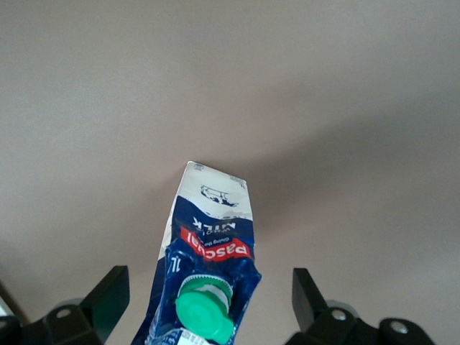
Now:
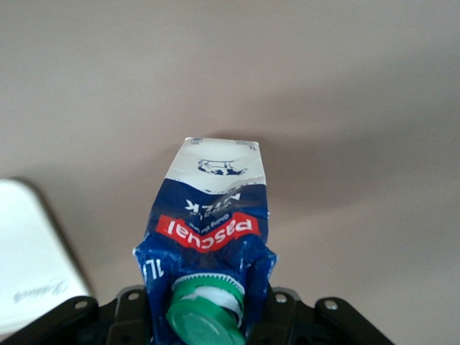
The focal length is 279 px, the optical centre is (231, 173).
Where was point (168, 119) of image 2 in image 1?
[95, 186]
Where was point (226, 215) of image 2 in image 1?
moved
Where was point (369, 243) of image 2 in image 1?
hidden
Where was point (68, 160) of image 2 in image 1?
[5, 232]
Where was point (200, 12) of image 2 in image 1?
[108, 89]
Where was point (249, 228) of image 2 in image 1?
moved
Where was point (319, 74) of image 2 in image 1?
[229, 131]
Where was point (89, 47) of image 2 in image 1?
[9, 129]
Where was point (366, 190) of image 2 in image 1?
[294, 230]
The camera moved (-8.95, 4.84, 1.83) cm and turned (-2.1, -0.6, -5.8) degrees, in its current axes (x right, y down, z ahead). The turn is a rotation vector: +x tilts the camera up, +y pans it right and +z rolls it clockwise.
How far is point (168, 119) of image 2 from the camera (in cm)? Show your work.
Match in image 1: (95, 186)
Lens distortion: small
With the camera's turn undone = (95, 186) rotated by (2.1, 0.6, 5.8) degrees = (99, 162)
Disparity in x = 99 − 168 = -69 px
Pixels from centre = 99 − 231 = -132 px
Depth = (focal length × move right − pixels from centre × move ahead) ÷ disparity = (279 × (-8.95) − (-132) × 1.83) ÷ (-69) = (-2497.05 − (-241.56)) ÷ (-69) = -2255.49 ÷ (-69) = 32.7 cm
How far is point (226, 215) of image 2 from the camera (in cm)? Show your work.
Match in image 1: it moved, so can't triangulate
Estimated depth ≈ 12.6 cm
